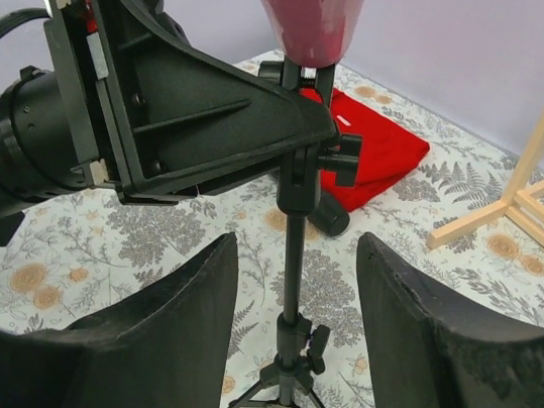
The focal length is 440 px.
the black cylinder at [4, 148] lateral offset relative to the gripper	13 centimetres to the left
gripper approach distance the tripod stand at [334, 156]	6 centimetres
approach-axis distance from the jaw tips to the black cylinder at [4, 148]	6 centimetres
